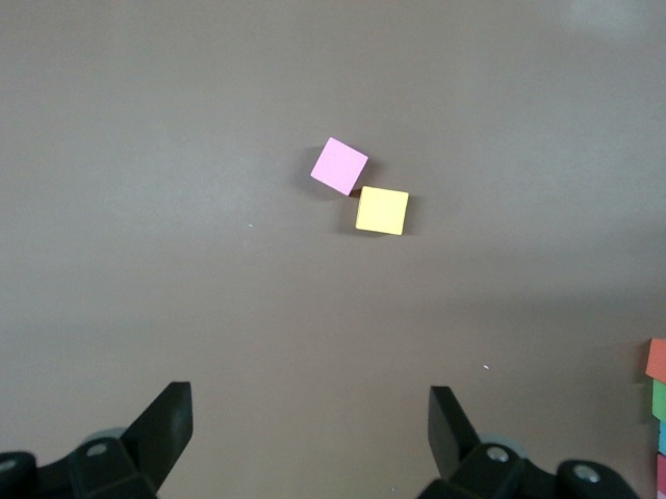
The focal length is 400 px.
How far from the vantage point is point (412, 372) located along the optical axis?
648 millimetres

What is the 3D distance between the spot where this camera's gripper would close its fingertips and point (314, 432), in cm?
55.1

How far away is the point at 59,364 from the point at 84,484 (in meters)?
0.710

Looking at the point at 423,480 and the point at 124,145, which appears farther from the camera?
the point at 423,480

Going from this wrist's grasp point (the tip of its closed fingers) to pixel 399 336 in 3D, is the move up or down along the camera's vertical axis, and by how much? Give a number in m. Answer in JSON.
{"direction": "down", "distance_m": 0.069}

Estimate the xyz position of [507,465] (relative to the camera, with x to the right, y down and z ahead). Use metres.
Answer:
(0.043, 0.053, 0.101)

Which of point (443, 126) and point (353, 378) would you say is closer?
point (443, 126)

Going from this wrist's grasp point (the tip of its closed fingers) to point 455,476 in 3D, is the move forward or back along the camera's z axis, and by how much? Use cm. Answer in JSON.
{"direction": "back", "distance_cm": 7.0}

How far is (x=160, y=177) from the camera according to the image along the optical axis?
0.626 m

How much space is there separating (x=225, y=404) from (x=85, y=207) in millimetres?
388

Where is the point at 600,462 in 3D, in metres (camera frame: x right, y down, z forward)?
(0.434, 0.342, 0.657)

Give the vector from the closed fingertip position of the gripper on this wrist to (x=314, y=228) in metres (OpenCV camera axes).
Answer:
(-0.023, -0.102, 0.463)

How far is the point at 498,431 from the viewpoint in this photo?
0.655 metres

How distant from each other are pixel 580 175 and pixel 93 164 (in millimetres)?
753

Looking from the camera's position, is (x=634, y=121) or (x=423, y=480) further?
(x=423, y=480)

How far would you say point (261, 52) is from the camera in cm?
60.2

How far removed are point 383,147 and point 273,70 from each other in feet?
0.664

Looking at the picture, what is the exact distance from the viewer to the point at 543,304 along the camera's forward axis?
0.631 metres

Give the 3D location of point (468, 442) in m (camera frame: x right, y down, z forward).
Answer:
(0.038, 0.054, 0.116)

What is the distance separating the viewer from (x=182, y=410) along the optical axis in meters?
0.143

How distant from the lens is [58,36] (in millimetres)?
608

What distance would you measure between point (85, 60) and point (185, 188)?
0.802ft

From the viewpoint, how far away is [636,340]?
0.633m

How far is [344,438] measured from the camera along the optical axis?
663 millimetres

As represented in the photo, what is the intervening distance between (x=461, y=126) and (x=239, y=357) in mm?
501
